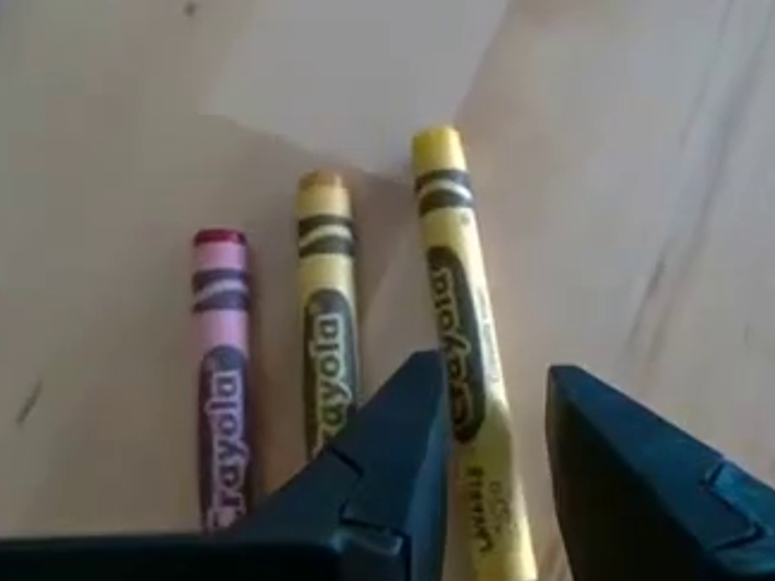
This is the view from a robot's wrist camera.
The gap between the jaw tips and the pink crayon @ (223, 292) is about 4.8 centimetres.
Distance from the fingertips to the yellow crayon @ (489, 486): 1.3 centimetres.
